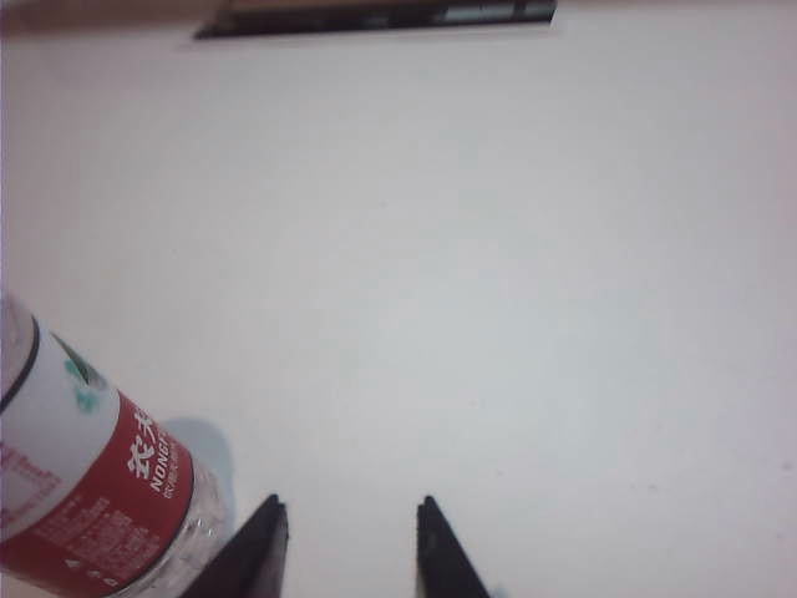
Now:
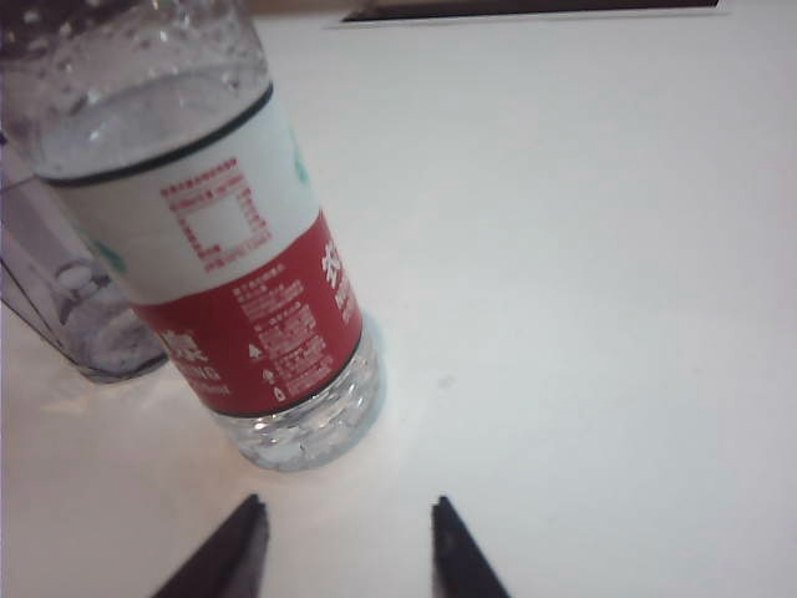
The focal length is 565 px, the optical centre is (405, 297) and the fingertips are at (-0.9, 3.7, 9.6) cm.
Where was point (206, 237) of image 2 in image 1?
out of view
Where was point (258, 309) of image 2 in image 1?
[65, 535]
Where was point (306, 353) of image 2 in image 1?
[128, 545]
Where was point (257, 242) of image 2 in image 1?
[46, 491]
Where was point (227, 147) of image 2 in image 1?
out of view
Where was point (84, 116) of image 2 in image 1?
out of view
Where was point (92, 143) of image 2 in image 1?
out of view
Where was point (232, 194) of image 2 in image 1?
[8, 469]
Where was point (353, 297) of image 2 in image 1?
[178, 458]
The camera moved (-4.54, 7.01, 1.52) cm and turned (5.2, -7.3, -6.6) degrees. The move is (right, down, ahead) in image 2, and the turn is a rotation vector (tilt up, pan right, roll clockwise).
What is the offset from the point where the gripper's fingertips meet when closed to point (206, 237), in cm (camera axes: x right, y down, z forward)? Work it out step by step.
Match in image 1: out of view, so can't triangulate
Depth ≈ 13.6 cm
Right of the camera = (x − centre x) × depth / focal length = (206 − 405) × 13.6 / 565 = -4.8 cm
Down from the camera = (y − centre y) × depth / focal length = (237 − 297) × 13.6 / 565 = -1.4 cm
Offset = (right, down, depth) − fingertips = (-4.8, -1.4, 13.6) − (-0.9, 3.7, 9.6) = (-3.9, -5.1, 4.0) cm
Would closing now pinch that exact spot? no
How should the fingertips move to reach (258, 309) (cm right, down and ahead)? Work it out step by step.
Match in image 1: (65, 535)
Lens distortion: small
With the camera's turn undone = (65, 535) rotated by (-5.2, 7.3, 6.6) degrees = (119, 543)
Disparity in y = 543 − 309 = 234 px
Pixels from centre = 543 − 297 = 246 px
Depth = (focal length × move down − pixels from centre × move ahead) / disparity = (565 × 7.01 − 246 × 1.52) / 234 = (3960.65 − 373.92) / 234 = 3586.73 / 234 = 15.3 cm
Right of the camera = (x − centre x) × depth / focal length = (258 − 405) × 15.3 / 565 = -4.0 cm
Down from the camera = (y − centre y) × depth / focal length = (309 − 297) × 15.3 / 565 = 0.3 cm
Offset = (right, down, depth) − fingertips = (-4.0, 0.3, 15.3) − (-0.9, 3.7, 9.6) = (-3.1, -3.4, 5.7) cm
Would closing now pinch that exact spot? no
